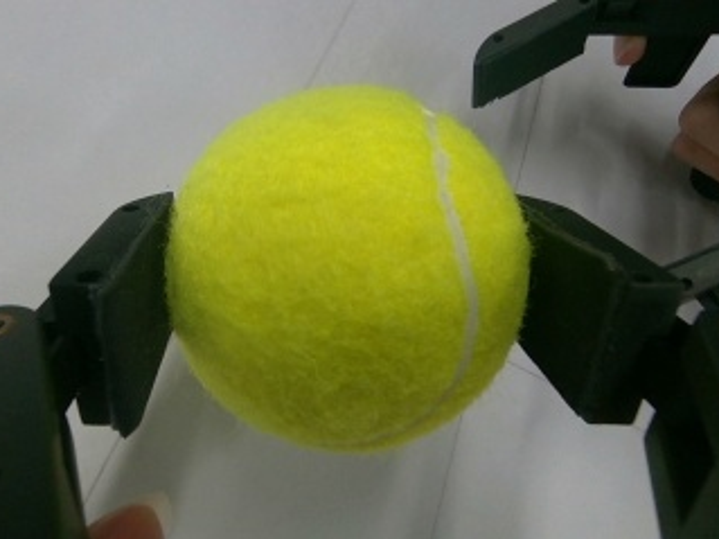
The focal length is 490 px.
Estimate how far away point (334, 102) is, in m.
0.09
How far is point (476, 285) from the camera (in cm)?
7.9
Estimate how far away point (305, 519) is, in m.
0.13
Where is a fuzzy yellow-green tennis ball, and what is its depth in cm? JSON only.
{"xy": [348, 251], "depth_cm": 7.6}
